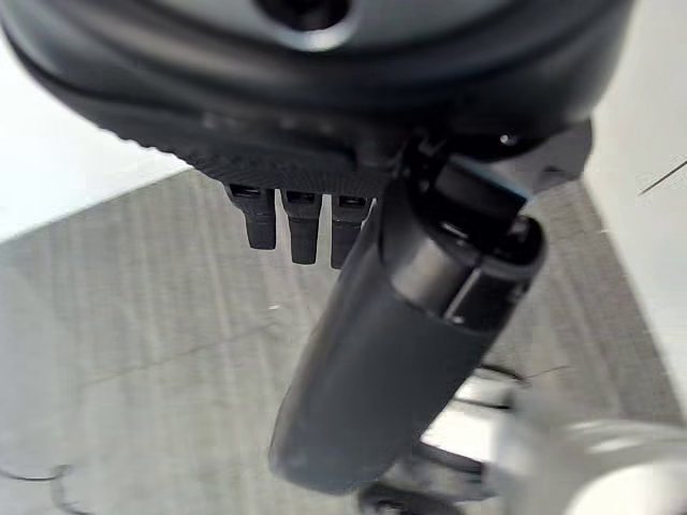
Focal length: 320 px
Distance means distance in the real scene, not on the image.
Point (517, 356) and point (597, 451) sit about 18.8 inches from each other.
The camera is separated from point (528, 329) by 22.8 inches.
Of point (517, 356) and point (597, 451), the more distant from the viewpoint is point (517, 356).
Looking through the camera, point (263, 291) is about 25.7 inches away.
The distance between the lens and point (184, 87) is 1.7 inches.
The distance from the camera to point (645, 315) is 21.5 inches.
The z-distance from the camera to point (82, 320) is 28.8 inches.
